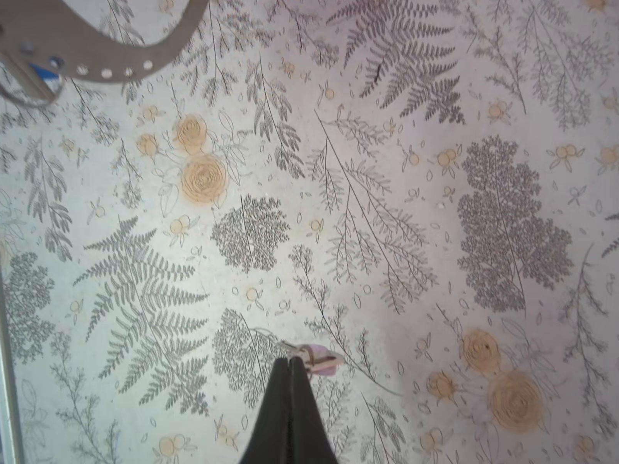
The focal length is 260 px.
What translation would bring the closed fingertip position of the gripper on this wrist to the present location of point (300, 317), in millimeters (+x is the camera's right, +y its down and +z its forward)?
(1, 14, 111)

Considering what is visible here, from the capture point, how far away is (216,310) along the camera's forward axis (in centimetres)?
20.3

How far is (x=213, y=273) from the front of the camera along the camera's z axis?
0.20 metres

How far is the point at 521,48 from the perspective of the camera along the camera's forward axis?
23.9cm

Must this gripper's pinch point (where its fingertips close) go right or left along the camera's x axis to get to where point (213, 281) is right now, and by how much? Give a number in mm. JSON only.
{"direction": "left", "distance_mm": 69}

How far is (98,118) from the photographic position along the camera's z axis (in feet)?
0.70

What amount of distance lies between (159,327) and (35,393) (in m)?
0.11

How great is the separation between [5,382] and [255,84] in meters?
0.30

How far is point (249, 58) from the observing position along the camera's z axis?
0.23 meters

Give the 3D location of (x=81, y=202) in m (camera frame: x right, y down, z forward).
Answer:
(-0.194, -0.023, 0.205)

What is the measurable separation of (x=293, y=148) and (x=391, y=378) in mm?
187

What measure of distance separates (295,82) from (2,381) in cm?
33.0

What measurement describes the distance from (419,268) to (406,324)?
0.137 ft

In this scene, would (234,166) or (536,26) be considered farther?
(536,26)

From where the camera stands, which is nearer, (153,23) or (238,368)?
(238,368)

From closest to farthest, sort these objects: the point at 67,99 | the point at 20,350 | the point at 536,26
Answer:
the point at 20,350 → the point at 67,99 → the point at 536,26

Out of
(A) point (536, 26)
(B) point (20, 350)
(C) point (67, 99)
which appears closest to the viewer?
(B) point (20, 350)

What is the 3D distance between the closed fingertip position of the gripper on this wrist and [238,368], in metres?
0.12

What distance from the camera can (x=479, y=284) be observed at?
216 millimetres

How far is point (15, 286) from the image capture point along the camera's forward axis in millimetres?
196

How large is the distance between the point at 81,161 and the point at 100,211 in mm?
46

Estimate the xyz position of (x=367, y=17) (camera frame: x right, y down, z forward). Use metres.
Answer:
(0.051, -0.180, 0.234)

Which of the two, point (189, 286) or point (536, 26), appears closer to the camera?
point (189, 286)

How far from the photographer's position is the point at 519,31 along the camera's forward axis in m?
0.24

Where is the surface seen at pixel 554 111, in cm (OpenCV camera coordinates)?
(20.4, -9.5, 23.4)

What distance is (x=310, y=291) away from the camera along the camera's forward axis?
208mm

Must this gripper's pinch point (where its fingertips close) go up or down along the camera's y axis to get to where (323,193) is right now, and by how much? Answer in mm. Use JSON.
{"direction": "up", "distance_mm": 78}
